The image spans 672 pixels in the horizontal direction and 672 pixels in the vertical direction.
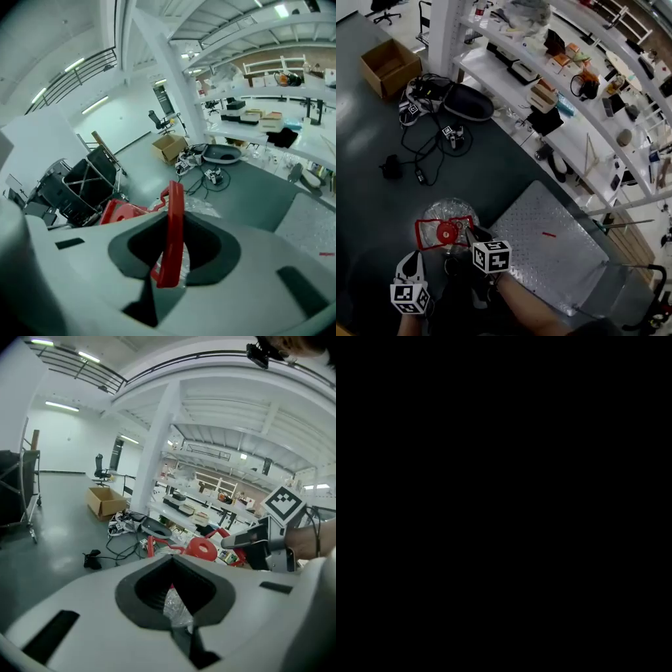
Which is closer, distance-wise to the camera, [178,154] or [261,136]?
[261,136]

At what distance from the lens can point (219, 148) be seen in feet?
3.767

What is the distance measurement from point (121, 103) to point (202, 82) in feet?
13.572

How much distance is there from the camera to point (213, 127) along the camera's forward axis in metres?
1.206

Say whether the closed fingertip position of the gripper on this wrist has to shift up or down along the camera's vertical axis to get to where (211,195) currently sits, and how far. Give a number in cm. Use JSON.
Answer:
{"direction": "down", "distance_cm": 20.8}

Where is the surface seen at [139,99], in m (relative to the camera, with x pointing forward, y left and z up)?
(3.923, 1.390, 3.118)

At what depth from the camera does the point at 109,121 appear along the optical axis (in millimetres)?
3811

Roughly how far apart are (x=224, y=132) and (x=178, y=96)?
74.4cm

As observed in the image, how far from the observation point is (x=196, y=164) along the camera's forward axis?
114.1 centimetres

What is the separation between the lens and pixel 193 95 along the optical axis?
1052mm

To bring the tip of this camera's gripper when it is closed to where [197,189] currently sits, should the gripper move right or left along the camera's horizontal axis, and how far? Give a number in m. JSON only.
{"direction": "right", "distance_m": 0.302}

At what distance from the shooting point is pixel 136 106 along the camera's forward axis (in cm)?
401.1

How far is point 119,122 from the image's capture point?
400.3 centimetres

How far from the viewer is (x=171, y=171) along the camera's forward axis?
145.3 cm

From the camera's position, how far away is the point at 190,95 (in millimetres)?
1042

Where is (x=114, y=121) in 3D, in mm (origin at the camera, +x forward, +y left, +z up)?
(3910, 2372, 2021)

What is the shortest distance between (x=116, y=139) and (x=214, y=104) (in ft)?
15.585

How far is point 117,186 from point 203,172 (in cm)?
132.1

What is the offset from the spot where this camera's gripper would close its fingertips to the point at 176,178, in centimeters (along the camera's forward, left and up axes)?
(116.4, -10.3, -8.3)

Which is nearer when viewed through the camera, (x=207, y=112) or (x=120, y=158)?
(x=120, y=158)

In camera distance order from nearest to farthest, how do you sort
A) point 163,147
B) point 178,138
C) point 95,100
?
point 178,138, point 163,147, point 95,100

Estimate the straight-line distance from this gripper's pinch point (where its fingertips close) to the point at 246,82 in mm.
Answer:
1016

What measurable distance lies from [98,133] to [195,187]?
468.5 cm

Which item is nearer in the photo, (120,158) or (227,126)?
(227,126)

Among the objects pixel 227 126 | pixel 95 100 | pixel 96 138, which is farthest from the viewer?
pixel 95 100

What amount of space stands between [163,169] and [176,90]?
1152mm

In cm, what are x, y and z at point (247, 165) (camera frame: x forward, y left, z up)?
(86.5, -83.5, 1.9)
